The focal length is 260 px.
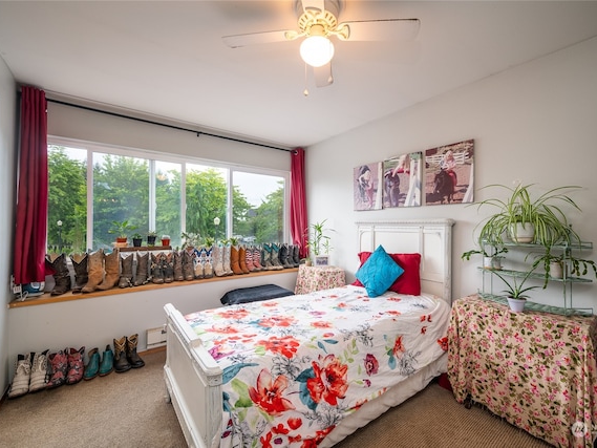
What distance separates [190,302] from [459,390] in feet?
9.14

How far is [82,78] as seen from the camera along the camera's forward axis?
94.9 inches

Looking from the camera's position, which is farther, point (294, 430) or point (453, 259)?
point (453, 259)

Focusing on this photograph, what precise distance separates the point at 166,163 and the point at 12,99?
4.38 ft

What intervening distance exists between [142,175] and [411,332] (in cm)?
336

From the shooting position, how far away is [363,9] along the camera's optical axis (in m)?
1.55

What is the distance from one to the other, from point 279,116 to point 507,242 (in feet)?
8.49

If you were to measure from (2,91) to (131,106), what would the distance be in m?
0.95

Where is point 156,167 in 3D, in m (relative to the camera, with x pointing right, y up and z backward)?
(-1.74, 0.70, -3.40)

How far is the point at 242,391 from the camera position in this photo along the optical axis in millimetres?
1259

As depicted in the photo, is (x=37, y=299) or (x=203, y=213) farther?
(x=203, y=213)

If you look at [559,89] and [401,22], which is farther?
[559,89]

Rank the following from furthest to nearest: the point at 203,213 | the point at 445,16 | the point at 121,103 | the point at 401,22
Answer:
1. the point at 203,213
2. the point at 121,103
3. the point at 445,16
4. the point at 401,22

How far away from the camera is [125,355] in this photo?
2682mm

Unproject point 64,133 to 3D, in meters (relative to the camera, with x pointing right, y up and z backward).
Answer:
(-2.36, 0.92, -2.84)

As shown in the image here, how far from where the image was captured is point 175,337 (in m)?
1.82

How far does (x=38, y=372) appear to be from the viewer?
229 cm

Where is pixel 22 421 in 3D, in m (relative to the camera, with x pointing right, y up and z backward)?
(-1.87, -1.34, -1.92)

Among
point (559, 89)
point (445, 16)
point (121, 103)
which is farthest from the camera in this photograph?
point (121, 103)

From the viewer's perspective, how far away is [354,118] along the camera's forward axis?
3.13 meters

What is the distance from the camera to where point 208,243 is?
3541mm

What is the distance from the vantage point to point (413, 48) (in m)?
1.86

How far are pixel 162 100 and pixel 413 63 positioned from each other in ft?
7.92
